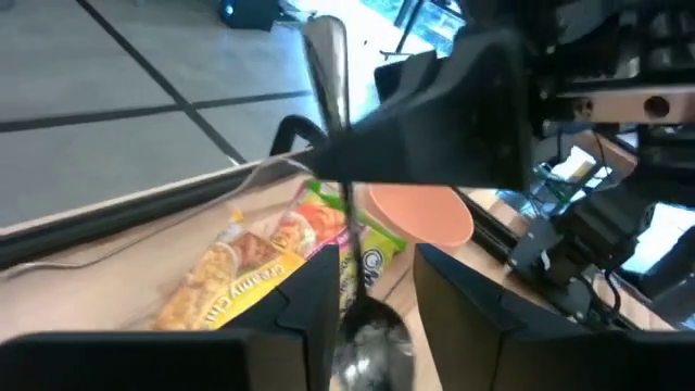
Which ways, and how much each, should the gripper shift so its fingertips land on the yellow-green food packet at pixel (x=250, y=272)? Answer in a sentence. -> I'd say 8.7 centimetres left, 8.9 centimetres down and 13.7 centimetres forward.
